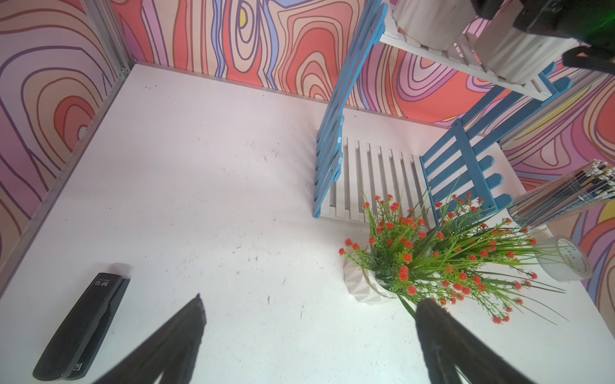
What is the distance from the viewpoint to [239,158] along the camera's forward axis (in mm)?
447

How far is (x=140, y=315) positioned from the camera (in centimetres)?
29.0

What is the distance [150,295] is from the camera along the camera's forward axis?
302 millimetres

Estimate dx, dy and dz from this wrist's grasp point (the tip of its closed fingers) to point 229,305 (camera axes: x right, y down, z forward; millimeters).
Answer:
(-118, 113, 226)

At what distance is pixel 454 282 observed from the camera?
0.899 feet

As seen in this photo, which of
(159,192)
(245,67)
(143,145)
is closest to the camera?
(159,192)

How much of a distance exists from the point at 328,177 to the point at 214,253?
21.8 cm

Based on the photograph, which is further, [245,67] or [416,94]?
[416,94]

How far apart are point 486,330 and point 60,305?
0.68 m

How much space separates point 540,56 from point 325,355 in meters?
0.47

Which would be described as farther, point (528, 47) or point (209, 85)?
point (209, 85)

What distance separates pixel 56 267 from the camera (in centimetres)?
29.0

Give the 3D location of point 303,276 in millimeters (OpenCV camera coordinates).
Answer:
(-8, 142, 368)

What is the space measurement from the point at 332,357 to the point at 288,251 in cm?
16.3

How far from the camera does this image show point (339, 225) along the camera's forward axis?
0.43 m

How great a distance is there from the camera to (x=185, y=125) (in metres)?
0.45

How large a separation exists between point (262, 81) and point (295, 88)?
0.09 meters

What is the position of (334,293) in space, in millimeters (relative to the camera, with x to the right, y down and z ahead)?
(46, 168, 369)

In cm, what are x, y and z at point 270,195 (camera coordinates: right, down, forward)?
(-7.4, 1.2, 42.7)

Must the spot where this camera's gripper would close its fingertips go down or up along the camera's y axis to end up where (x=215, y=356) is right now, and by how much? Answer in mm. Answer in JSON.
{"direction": "down", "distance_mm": 163}

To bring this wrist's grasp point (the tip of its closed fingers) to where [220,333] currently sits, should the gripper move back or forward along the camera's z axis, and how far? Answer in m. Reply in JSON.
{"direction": "forward", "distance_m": 0.208}

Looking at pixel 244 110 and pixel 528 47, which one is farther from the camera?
pixel 244 110

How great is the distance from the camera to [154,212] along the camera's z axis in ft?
1.17

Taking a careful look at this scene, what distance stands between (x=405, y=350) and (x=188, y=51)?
2.409 feet

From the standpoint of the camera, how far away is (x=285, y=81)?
0.59m

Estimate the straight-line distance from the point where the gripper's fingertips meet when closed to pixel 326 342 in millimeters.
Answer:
294

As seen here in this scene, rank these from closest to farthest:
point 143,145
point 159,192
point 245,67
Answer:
point 159,192 → point 143,145 → point 245,67
